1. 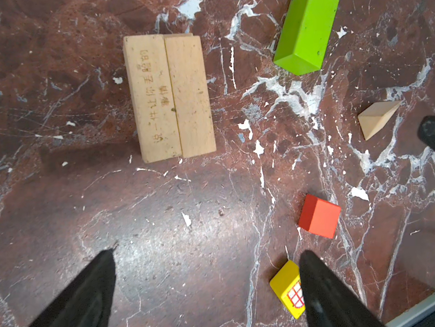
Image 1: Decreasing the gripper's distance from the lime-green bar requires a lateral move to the right.
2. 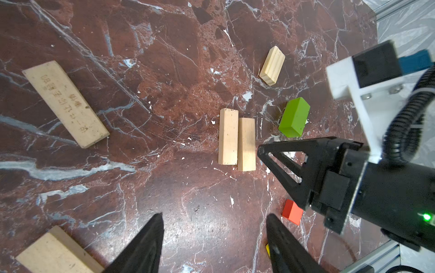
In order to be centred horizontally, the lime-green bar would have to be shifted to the left.
